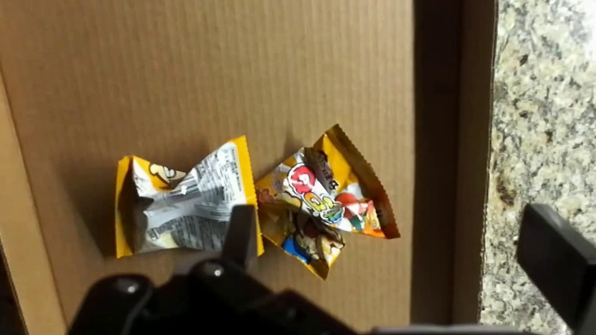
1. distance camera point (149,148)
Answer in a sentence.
The depth is 34.5 centimeters.
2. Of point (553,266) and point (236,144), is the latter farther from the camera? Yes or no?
Yes.
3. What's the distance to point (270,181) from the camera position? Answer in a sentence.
The camera is 35.0 centimeters from point (270,181).
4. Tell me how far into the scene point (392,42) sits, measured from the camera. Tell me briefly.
Depth: 34.4 centimeters.
